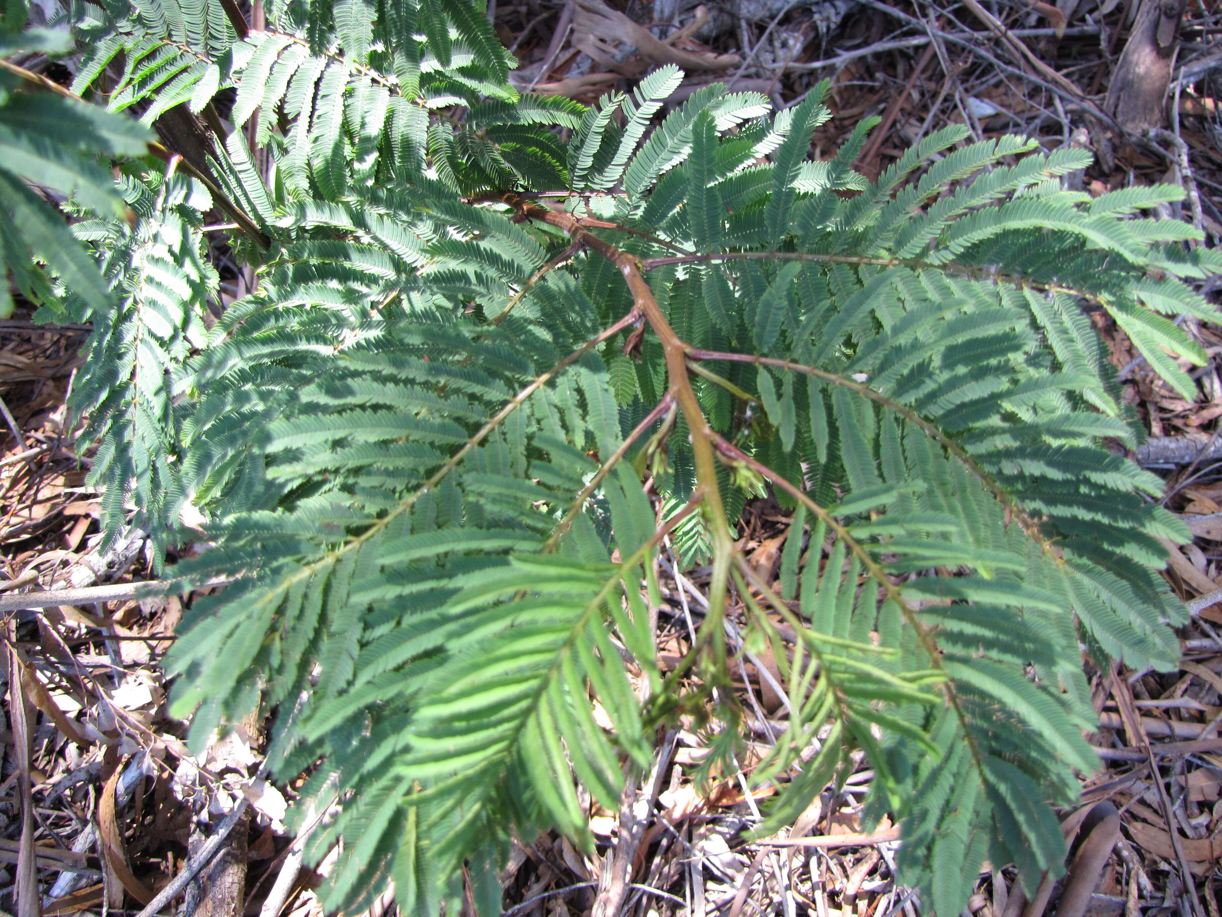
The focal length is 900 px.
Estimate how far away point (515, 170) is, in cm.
39.5
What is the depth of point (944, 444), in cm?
29.0
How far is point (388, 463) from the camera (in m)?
0.278
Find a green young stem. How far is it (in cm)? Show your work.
Position in the image: (868, 263)
Opposite edges: (644, 259), (1102, 300)
Span in the image = sqrt((1102 - 644)^2 + (300 - 259)^2) = 460 px
True span ≈ 16.0 cm
Depth = focal length * true span / span in the image = 900 * 16.0 / 460 = 31.3 cm
